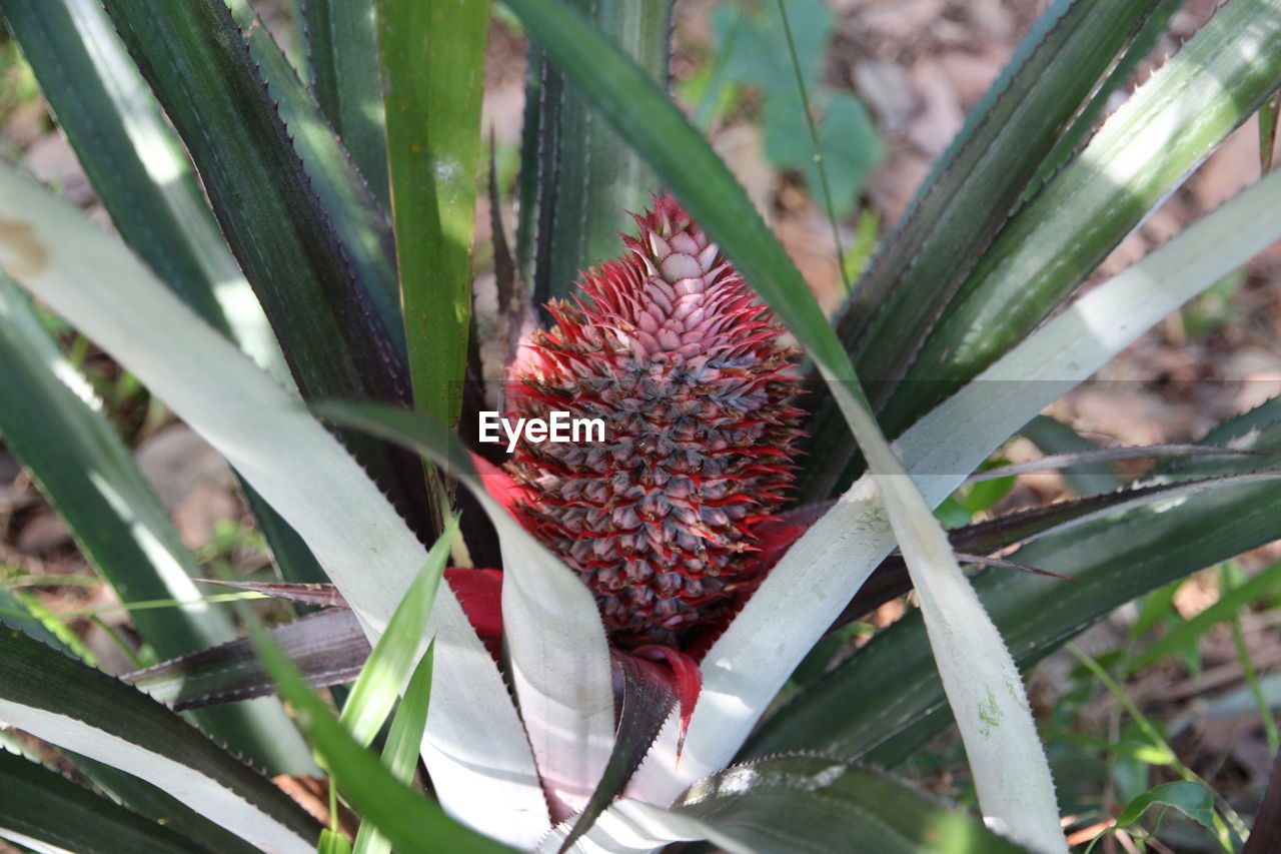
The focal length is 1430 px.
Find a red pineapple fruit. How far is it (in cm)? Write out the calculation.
Location: (658, 431)
Opposite edges: (654, 643), (665, 196)
Size in the image = sqrt((665 - 654)^2 + (643 - 196)^2) = 447 px
Real size ≈ 14.0 cm
Depth = focal length * real size / size in the image = 1430 * 14.0 / 447 = 44.8 cm
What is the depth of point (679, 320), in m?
0.430
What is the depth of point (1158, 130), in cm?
42.9
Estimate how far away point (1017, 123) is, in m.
0.482
